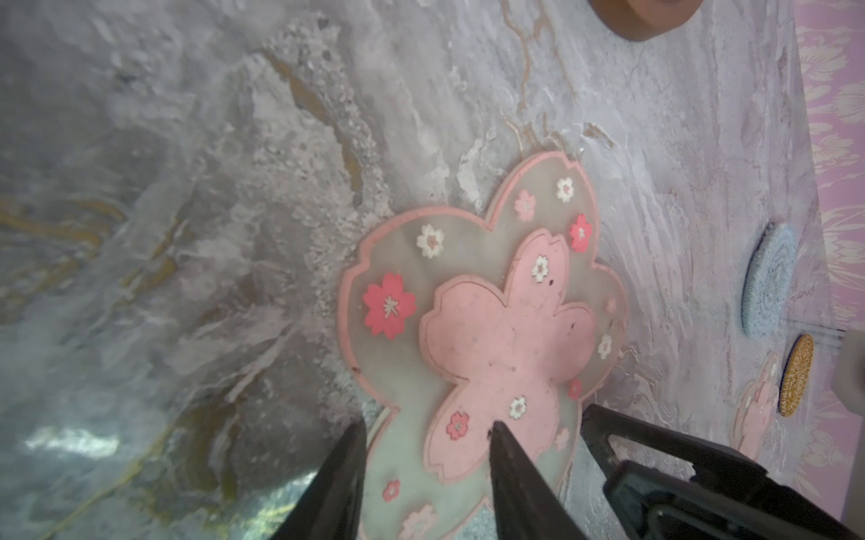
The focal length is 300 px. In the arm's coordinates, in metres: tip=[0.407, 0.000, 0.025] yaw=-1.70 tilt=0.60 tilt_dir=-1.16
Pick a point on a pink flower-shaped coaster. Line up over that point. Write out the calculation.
Pink flower-shaped coaster: at (484, 312)
Going straight down, the gripper lands at: (408, 417)
Error right in the image ≈ 0.031 m
Error up in the image ≈ 0.030 m
Image right, in the arm's axes = (cos(yaw), sin(yaw)) = (cos(-1.70), sin(-1.70)) = (-0.129, -0.992)
Image up, in the arm's axes = (-sin(yaw), cos(yaw)) = (0.992, -0.129)
Move = error right · image right + error up · image up = 0.031 · (-0.129, -0.992) + 0.030 · (0.992, -0.129) = (0.026, -0.035) m
Goal = tip + move = (0.407, 0.000) + (0.026, -0.035) = (0.433, -0.035) m
Distance to move = √(0.026² + (-0.035)²) = 0.044 m
Lined up before moving (within 0.02 m)? 0.044 ≥ 0.02, so no
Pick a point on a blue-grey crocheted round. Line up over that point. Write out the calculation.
Blue-grey crocheted round: at (773, 261)
Going straight down, the gripper lands at: (408, 417)
Error right in the image ≈ 0.361 m
Error up in the image ≈ 0.022 m
Image right, in the arm's axes = (cos(yaw), sin(yaw)) = (cos(-1.70), sin(-1.70)) = (-0.129, -0.992)
Image up, in the arm's axes = (-sin(yaw), cos(yaw)) = (0.992, -0.129)
Move = error right · image right + error up · image up = 0.361 · (-0.129, -0.992) + 0.022 · (0.992, -0.129) = (-0.025, -0.361) m
Goal = tip + move = (0.407, 0.000) + (-0.025, -0.361) = (0.382, -0.361) m
Distance to move = √((-0.025)² + (-0.361)²) = 0.362 m
Lined up before moving (within 0.02 m)? 0.362 ≥ 0.02, so no
